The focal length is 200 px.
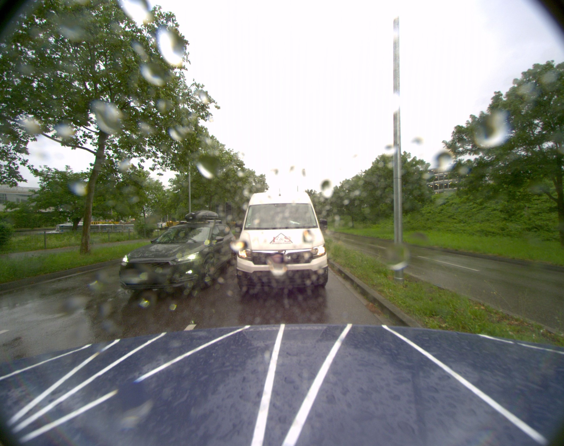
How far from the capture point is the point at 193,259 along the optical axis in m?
4.48

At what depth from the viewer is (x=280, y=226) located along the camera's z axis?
6003 mm

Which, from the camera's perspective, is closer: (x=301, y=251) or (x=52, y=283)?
(x=301, y=251)

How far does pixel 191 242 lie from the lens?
6.38 metres

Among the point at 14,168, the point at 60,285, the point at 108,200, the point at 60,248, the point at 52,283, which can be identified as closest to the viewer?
the point at 52,283

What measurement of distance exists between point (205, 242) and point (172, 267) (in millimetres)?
2172

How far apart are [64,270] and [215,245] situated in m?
6.15

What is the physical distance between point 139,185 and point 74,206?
2247cm

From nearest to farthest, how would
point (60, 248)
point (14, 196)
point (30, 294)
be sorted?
1. point (30, 294)
2. point (60, 248)
3. point (14, 196)

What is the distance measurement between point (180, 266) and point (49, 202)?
2803 cm

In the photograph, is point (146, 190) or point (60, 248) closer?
point (146, 190)

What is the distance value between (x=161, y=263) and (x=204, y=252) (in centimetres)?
105

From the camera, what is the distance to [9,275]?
597 centimetres

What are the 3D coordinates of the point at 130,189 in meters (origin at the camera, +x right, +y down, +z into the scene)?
(-10.44, -2.45, 13.55)

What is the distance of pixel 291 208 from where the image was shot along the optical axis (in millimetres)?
5232

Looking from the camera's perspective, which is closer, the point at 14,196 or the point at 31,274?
the point at 31,274

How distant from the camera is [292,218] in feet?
19.2

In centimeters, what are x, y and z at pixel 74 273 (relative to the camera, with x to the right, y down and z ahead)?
(-741, 172, 703)

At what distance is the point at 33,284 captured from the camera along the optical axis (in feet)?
19.3

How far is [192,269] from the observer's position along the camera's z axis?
4271 mm

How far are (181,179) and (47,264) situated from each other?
57.3 feet

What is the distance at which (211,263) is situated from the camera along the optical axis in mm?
5169

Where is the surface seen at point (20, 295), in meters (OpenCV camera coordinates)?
(-7.57, 2.02, 5.71)
